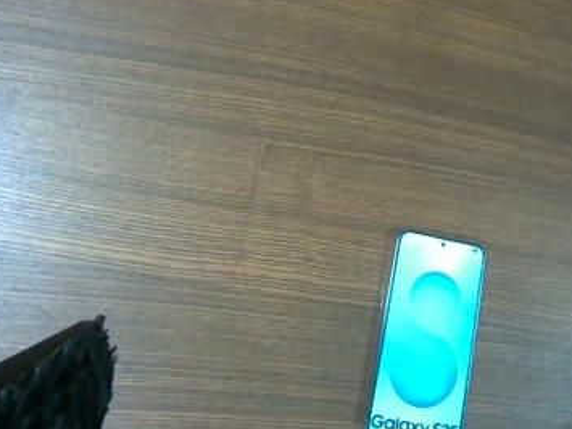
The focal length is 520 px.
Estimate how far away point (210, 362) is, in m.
0.34
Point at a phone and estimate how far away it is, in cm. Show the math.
Location: (434, 295)
Endpoints: (382, 334), (473, 347)
Size in pixels = sqrt((473 - 382)^2 + (347 - 334)^2) = 92 px
Physical size ≈ 6.9 cm
Distance = focal length * physical size / size in pixels = 520 * 6.9 / 92 = 39.0 cm
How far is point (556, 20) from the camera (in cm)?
46.6
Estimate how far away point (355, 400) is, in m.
0.36
